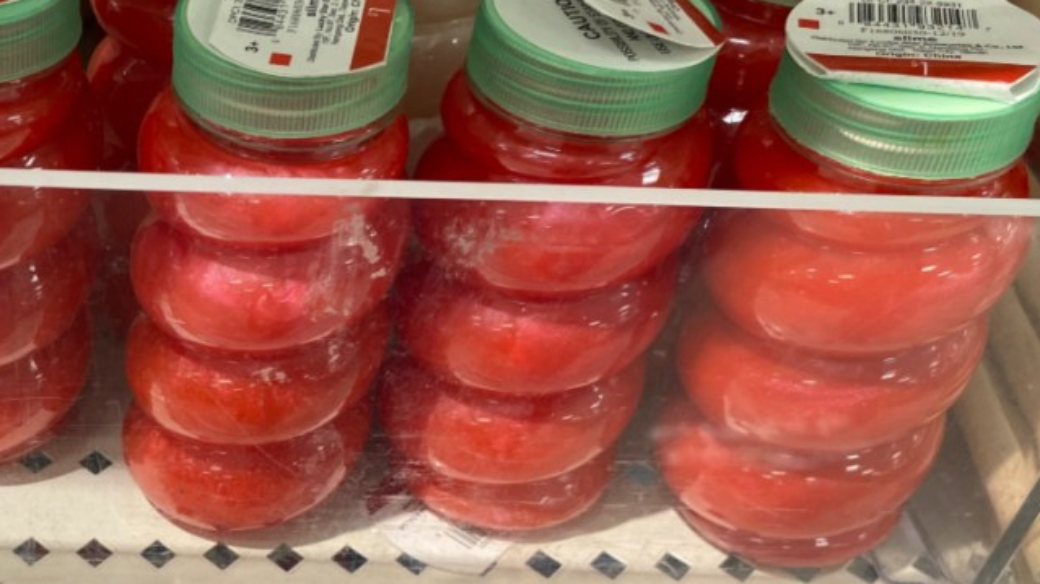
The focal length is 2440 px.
(1) Need to know how long the green screw-on lid located at (900, 126) is before moving on.
Solution: Approx. 5.7 centimetres
(2) How far away does the stacked slime jar located at (264, 264) sit from the point where this was shot?
Solution: Approx. 54.6 centimetres
(3) distance camera the green screw-on lid located at (900, 126)
Solution: Approx. 52.8 centimetres
